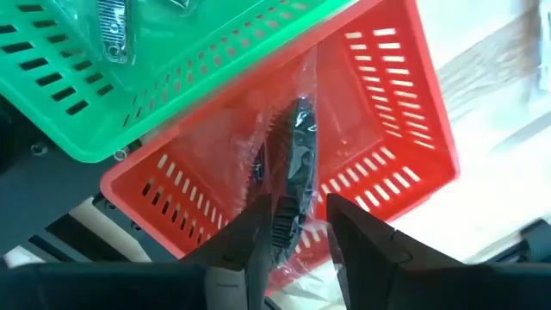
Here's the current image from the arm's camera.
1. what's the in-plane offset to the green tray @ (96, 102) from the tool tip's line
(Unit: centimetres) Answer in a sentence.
Before approaching the green tray @ (96, 102), the arm must first move 9.7 cm to the left and 3.5 cm up.
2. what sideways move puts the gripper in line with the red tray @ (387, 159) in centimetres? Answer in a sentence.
The off-center distance of the red tray @ (387, 159) from the gripper centerline is 6.4 cm to the right.
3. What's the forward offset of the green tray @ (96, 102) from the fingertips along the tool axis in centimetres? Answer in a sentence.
Depth-wise, along the approach, the green tray @ (96, 102) lies in front of the fingers by 3.7 cm.
